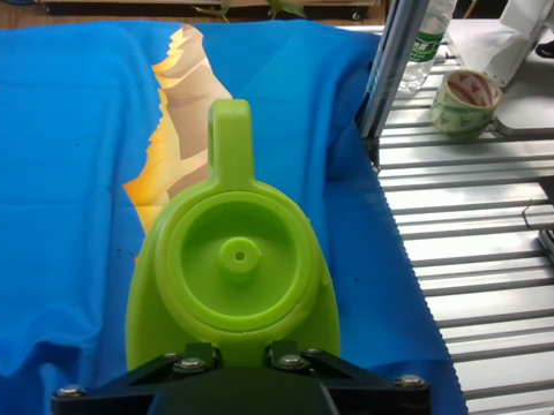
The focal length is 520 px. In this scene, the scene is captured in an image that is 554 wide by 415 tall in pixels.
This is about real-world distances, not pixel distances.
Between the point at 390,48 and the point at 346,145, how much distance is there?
15.3cm

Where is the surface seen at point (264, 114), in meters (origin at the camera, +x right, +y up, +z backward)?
(-0.018, 0.138, -0.774)

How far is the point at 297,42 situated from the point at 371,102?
10.90 inches

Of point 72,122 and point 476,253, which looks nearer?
point 476,253

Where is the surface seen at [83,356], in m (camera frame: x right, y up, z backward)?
(-0.182, -0.141, -0.485)

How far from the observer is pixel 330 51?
866 mm

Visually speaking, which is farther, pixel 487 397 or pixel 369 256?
pixel 369 256

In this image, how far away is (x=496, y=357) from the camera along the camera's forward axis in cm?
58.2

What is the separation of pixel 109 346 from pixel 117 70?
1.484ft

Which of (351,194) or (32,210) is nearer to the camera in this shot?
(32,210)

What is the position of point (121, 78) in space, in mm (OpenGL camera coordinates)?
(-239, 198, -791)

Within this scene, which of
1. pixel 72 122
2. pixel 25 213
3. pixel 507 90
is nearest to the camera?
pixel 25 213

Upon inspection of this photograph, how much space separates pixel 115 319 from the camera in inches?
21.77

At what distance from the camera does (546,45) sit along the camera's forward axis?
0.932 metres

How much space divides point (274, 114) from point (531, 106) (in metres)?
0.408

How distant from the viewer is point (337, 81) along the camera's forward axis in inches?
31.47

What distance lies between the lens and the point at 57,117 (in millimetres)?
727

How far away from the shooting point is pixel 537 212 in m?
0.716

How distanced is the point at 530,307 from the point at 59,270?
1.783 feet

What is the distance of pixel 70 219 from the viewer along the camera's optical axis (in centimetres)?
62.3

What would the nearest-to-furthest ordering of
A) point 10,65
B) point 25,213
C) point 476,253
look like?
1. point 25,213
2. point 476,253
3. point 10,65

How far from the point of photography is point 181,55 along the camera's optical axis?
841 mm

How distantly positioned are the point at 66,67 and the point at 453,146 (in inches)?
23.55
